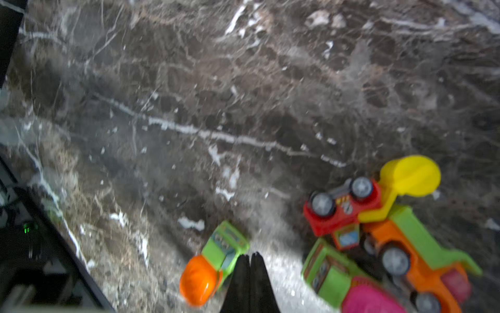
From the camera, which is not to the left of the other, the orange tank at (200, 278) or the red car? The red car
If a tape measure were stretched from the red car to the orange tank, which way would it unroll in the image, right or left? Left
Suppose the photo is turned upside down. Does the orange tank end up nearer the top than the red car? Yes
Were the photo printed and hung upside down on a wall, which of the red car or the orange tank would be seen nearer the ceiling? The orange tank
